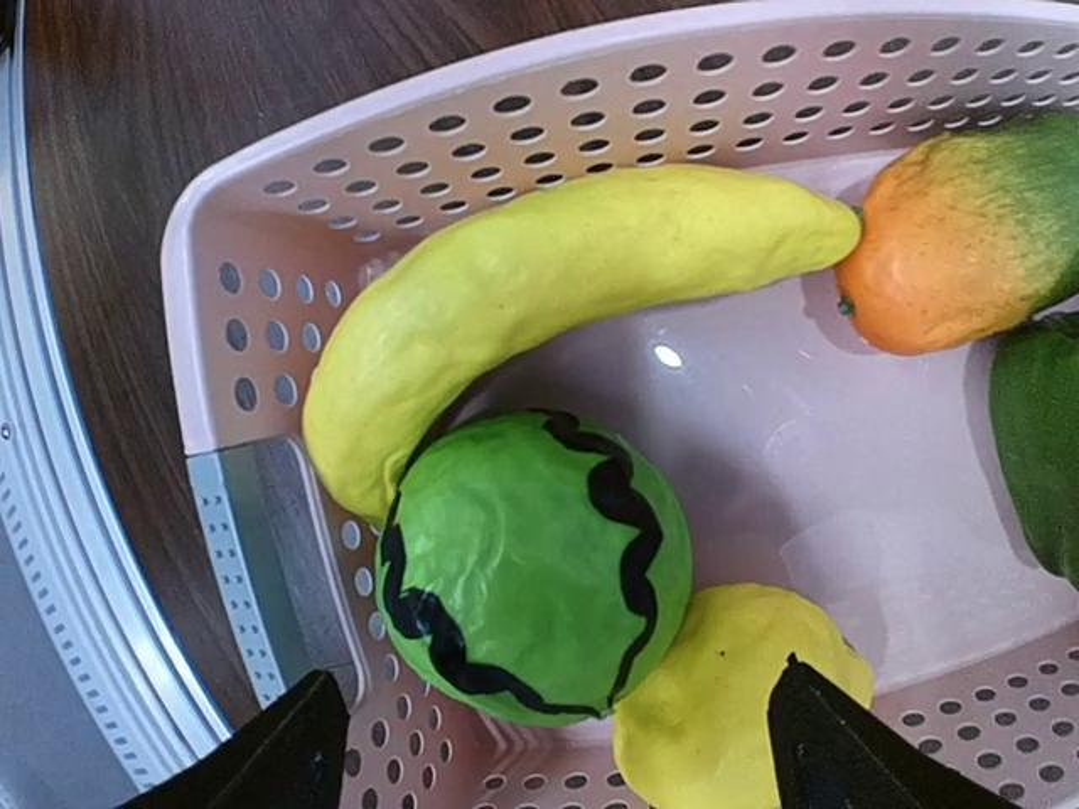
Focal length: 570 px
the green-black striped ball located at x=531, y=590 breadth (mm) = 71
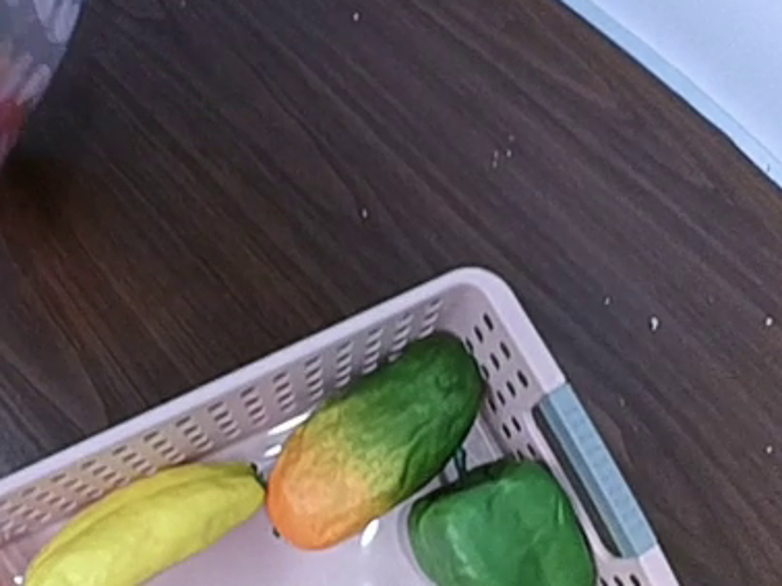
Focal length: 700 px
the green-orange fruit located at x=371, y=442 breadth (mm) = 55
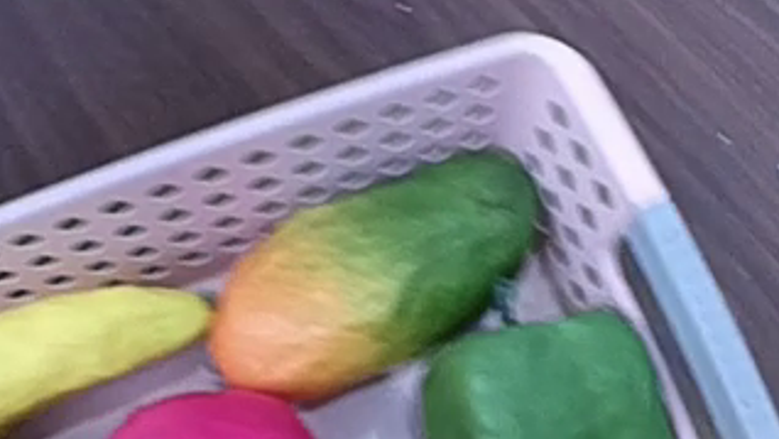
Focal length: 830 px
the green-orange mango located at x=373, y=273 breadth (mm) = 55
